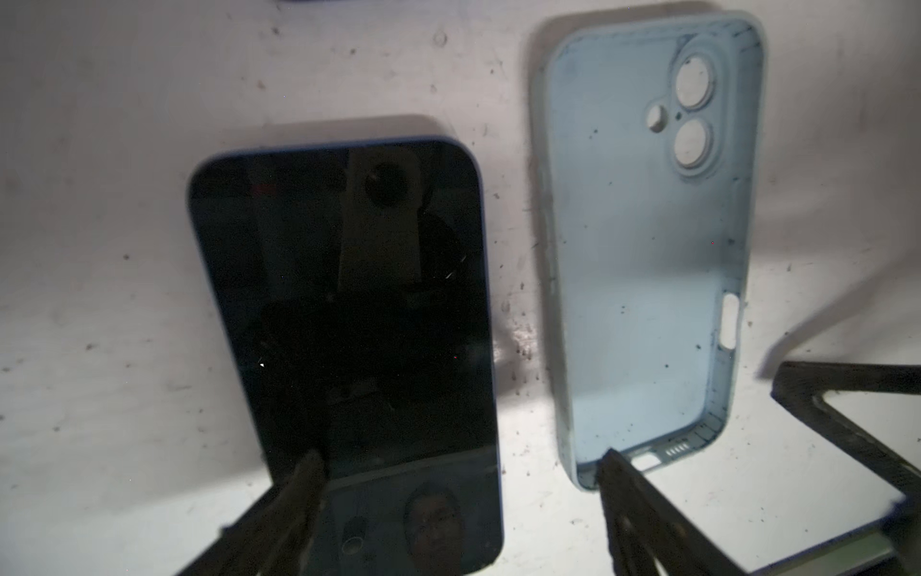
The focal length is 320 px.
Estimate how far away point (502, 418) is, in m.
0.121
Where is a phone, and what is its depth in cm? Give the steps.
Position in the image: (343, 324)
Opposite edges: (238, 370), (491, 353)
Size in the image = sqrt((491 - 238)**2 + (370 - 353)**2) = 254 px
Actual size ~ 7.2 cm
Depth = focal length * actual size / size in the image = 320 * 7.2 / 254 = 9.1 cm
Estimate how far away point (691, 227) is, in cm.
11.9
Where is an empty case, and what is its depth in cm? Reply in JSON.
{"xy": [643, 259], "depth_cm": 11.7}
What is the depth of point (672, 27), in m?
0.096
